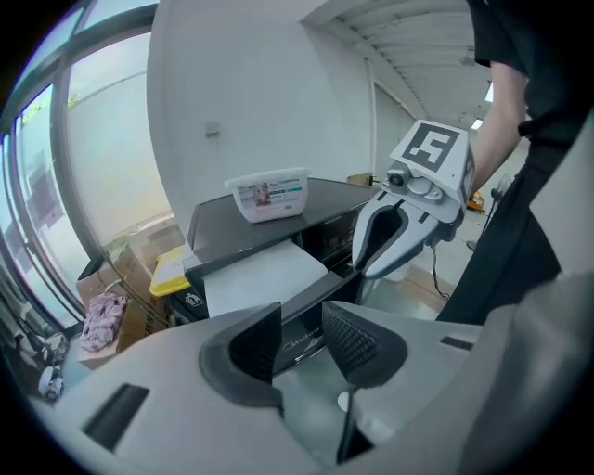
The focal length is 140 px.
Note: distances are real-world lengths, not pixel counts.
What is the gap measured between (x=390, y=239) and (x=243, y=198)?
248 millimetres

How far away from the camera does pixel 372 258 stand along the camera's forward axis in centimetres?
14.6

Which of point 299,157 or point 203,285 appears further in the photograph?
point 299,157

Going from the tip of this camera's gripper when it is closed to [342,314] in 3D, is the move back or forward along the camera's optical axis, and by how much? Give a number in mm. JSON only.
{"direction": "back", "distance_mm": 22}

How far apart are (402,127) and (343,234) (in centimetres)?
369.7

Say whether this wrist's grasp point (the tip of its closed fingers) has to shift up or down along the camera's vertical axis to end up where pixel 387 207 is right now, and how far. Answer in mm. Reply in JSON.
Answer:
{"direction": "up", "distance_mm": 88}

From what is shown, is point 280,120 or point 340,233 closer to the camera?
point 340,233

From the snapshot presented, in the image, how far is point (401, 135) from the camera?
2256 millimetres

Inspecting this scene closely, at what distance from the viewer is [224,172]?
808 mm

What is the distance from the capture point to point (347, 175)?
1.523 m

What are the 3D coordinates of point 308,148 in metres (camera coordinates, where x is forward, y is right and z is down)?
(1.110, 0.087, -0.752)

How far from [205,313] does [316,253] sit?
0.922 meters

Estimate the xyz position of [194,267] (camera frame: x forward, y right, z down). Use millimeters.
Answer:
(186, -163, 52)

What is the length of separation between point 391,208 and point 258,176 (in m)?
0.218

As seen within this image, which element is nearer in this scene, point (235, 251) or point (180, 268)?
point (235, 251)

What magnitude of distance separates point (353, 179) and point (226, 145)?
4.654ft

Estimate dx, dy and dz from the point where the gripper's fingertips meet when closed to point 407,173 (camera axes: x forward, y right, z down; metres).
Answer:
(0.016, 0.115, -0.122)

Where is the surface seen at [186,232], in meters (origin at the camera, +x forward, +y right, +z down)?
(0.783, -0.750, -0.014)

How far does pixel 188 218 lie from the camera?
770mm

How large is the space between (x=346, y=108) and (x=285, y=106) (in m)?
0.813

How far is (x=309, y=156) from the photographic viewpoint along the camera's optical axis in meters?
1.142

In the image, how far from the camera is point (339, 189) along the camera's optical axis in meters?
0.474

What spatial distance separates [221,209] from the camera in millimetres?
420

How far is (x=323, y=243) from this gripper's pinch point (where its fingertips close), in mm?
198

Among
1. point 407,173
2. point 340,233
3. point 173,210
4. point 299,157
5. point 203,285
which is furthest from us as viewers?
point 299,157

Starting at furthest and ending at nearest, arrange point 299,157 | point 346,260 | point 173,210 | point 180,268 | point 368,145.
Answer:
point 368,145 → point 299,157 → point 173,210 → point 180,268 → point 346,260

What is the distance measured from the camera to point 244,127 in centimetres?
76.5
